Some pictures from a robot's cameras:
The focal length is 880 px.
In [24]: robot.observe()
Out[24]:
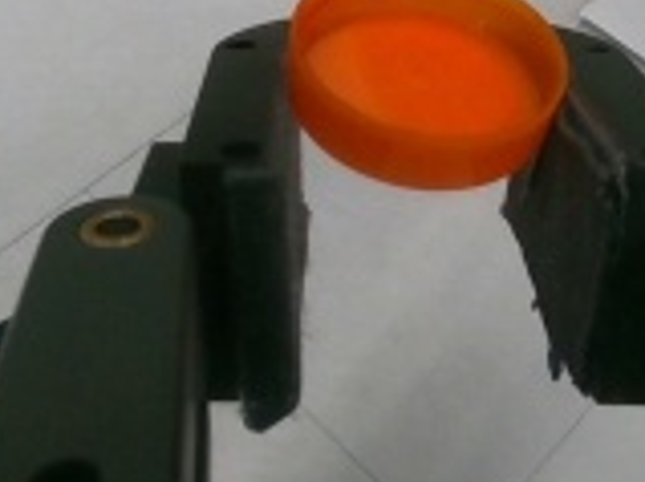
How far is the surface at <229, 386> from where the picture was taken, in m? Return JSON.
{"result_m": 0.088}
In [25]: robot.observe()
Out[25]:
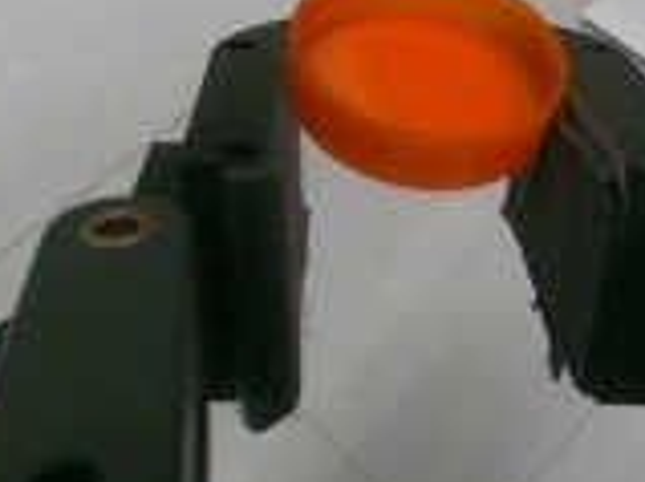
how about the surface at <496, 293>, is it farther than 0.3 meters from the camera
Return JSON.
{"result": false}
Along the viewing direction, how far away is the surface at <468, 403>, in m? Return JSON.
{"result_m": 0.146}
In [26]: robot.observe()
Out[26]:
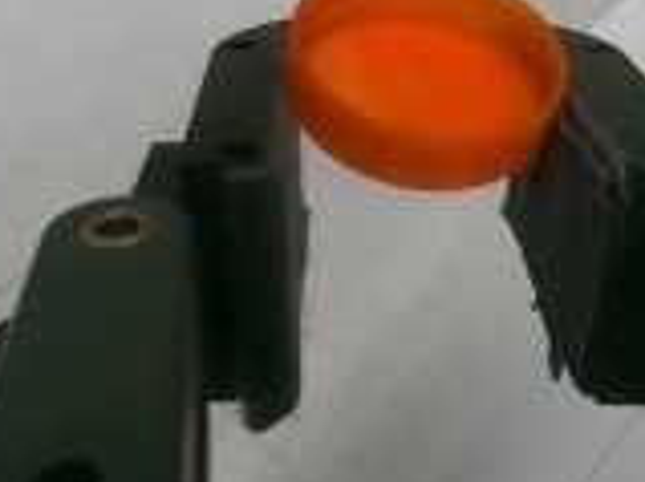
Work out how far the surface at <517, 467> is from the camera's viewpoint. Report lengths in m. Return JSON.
{"result_m": 0.140}
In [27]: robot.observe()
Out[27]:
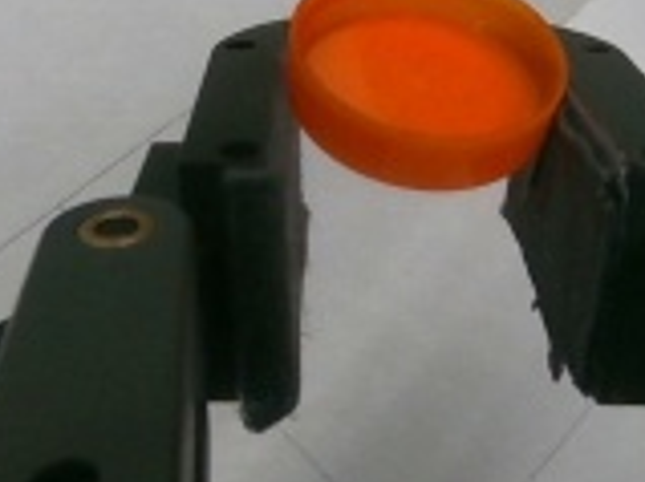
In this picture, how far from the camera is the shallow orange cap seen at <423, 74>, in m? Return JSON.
{"result_m": 0.082}
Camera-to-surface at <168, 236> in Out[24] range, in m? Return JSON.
{"result_m": 0.077}
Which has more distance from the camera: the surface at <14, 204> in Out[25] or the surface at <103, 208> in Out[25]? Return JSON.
{"result": "surface at <14, 204> in Out[25]"}
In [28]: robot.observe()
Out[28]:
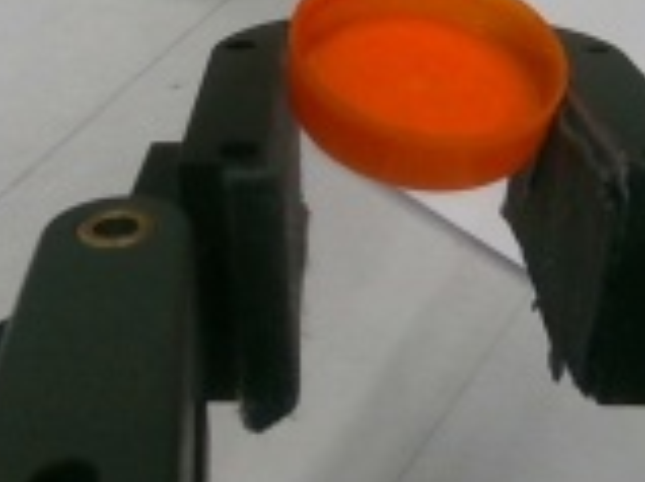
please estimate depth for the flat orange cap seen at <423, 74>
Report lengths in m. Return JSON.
{"result_m": 0.078}
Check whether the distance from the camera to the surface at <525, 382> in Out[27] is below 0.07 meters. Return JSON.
{"result": false}
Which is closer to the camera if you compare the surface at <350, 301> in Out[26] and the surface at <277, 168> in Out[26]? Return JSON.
{"result": "surface at <277, 168> in Out[26]"}
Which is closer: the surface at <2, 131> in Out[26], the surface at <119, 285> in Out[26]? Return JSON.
{"result": "surface at <119, 285> in Out[26]"}
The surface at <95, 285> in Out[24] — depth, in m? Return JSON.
{"result_m": 0.071}
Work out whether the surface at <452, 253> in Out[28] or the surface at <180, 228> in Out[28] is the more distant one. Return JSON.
{"result": "surface at <452, 253> in Out[28]"}
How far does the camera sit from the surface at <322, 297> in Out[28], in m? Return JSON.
{"result_m": 0.161}
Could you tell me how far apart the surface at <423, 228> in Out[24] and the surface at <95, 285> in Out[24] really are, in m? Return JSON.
{"result_m": 0.099}
